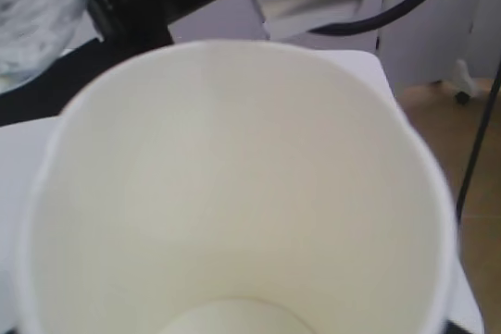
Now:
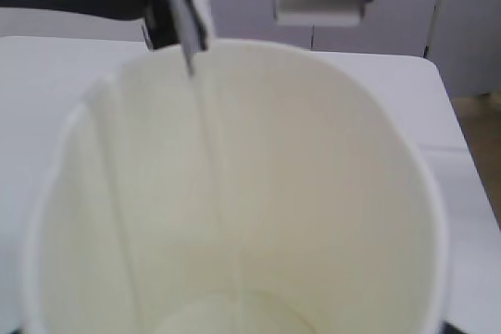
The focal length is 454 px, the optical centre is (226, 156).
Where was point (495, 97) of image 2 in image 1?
[447, 84]
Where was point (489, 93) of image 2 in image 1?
[440, 81]
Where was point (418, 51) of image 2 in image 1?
[367, 43]
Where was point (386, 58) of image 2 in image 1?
[331, 54]
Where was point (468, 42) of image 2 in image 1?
[416, 32]
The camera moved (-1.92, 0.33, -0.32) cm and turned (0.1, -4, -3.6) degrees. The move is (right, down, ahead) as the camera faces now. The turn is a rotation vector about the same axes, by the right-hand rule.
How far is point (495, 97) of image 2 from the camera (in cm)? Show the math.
In image 1: (447, 84)
Lens distortion: small
Without the rotation = (447, 84) rotated by (-0.1, 4, 3.6) degrees = (492, 98)
Disparity in x = 492 - 495 = -3 px, too small to triangulate
Estimated depth: about 196.5 cm
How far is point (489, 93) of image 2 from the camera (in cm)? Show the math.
In image 1: (440, 81)
Lens distortion: small
Without the rotation = (440, 81) rotated by (-0.1, 4, 3.6) degrees = (485, 94)
Disparity in x = 485 - 489 = -4 px, too small to triangulate
Estimated depth: about 188.8 cm
